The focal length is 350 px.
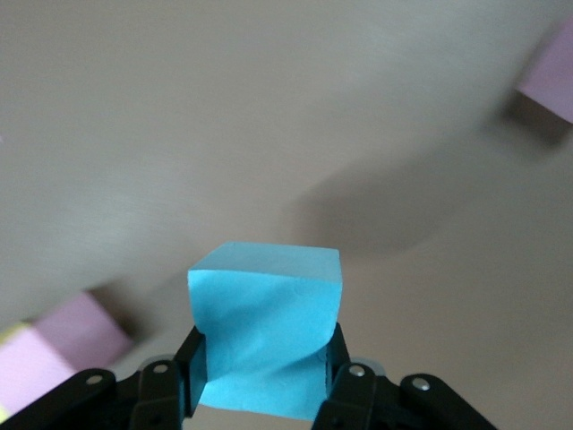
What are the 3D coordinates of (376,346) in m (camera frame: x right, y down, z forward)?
(0.077, 0.113, 0.307)

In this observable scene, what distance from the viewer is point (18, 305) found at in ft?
0.967

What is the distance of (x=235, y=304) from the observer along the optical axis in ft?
0.446

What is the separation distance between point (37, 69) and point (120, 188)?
0.106 meters

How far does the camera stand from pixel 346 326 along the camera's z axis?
0.994ft

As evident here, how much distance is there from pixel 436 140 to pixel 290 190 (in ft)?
0.404

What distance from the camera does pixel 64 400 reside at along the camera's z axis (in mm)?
96

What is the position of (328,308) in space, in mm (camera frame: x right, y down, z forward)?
(15, 34, 132)

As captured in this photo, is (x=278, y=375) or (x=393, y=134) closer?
(x=278, y=375)

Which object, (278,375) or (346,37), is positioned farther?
(346,37)

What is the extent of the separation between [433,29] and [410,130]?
0.249ft

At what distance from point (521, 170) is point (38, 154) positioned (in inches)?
15.29

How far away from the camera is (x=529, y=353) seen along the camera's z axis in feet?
1.019

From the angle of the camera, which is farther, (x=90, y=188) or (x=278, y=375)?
(x=90, y=188)

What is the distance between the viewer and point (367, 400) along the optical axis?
0.324ft

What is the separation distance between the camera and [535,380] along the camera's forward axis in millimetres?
315

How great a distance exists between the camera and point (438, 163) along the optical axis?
27.9 cm
